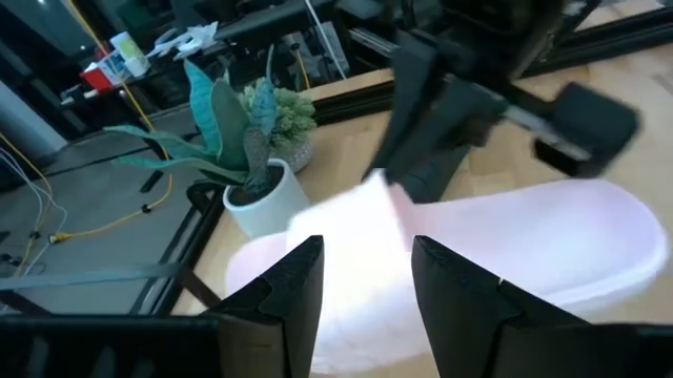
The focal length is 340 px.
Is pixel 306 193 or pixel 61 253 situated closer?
pixel 306 193

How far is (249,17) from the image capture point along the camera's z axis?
0.964 m

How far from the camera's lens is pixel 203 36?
2030 millimetres

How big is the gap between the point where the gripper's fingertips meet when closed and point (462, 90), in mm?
131

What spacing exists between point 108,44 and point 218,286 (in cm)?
250.9

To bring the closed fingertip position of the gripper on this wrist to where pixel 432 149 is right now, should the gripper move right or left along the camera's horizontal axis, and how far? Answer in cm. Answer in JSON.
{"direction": "right", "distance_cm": 4.8}

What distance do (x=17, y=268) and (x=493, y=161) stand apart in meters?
3.542

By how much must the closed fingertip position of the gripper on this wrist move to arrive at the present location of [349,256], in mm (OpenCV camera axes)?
(-4, 17, 80)

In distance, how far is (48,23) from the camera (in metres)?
3.610

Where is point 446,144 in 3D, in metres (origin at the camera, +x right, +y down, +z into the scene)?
(0.069, -0.031, 0.218)

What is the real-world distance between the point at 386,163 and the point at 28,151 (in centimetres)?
571.5

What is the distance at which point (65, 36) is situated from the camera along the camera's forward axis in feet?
12.066

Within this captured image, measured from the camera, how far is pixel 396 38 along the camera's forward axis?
0.231 m

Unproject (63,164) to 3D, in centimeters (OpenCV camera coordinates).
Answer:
(-345.5, -34.9, 422.2)

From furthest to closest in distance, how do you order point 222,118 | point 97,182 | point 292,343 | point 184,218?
point 97,182 → point 184,218 → point 222,118 → point 292,343

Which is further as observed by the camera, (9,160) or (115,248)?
(9,160)

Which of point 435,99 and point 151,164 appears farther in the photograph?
point 151,164

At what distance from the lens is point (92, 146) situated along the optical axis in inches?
170.89

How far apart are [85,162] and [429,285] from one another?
492.1cm

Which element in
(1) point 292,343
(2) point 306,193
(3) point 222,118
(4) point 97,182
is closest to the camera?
(1) point 292,343

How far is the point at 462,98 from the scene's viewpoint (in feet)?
0.645

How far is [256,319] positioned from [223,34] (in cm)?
109.0

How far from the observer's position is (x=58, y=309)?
6.773ft

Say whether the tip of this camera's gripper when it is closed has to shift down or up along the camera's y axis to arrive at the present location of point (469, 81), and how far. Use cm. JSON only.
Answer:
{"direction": "up", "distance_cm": 8.4}

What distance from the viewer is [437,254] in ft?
0.287

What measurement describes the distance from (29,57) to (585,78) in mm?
5401

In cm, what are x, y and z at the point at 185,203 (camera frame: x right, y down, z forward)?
(-113.7, 8.2, 250.9)
